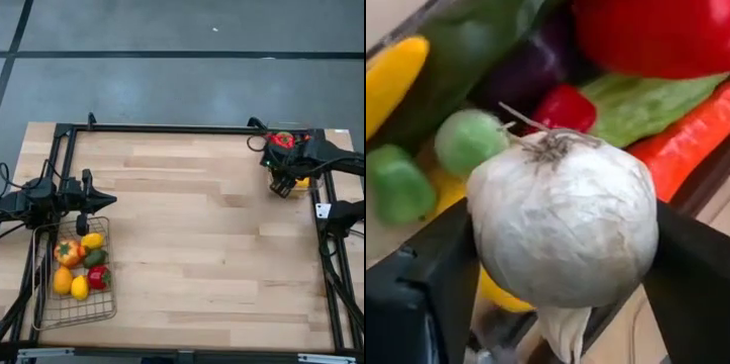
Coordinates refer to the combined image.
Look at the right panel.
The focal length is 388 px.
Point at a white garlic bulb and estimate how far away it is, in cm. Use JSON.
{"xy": [561, 220], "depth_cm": 7.8}
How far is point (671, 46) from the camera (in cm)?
13.5
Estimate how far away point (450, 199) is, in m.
0.16
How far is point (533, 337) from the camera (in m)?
0.26
